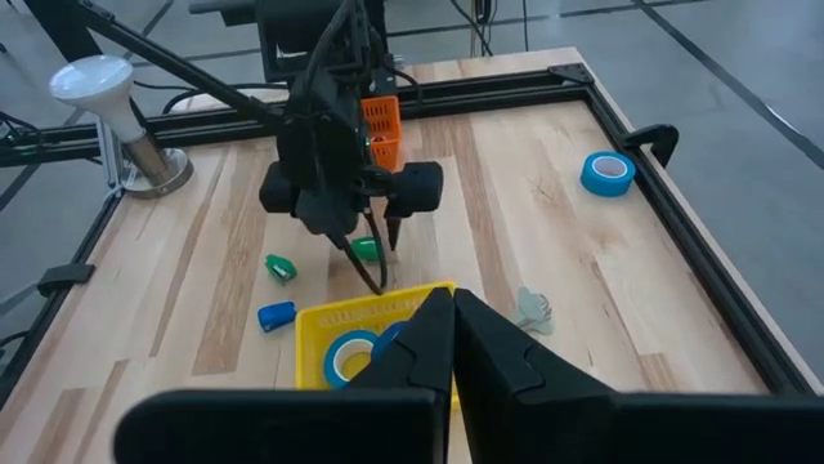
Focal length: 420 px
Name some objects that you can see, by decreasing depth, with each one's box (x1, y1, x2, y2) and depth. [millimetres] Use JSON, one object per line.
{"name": "blue tape roll", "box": [581, 152, 636, 197], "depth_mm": 521}
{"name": "white lamp", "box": [50, 55, 192, 197], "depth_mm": 500}
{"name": "green plastic object", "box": [265, 254, 297, 284], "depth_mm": 482}
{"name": "yellow plastic basket", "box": [296, 281, 456, 389], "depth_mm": 401}
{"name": "blue tape roll", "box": [323, 330, 377, 389], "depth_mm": 400}

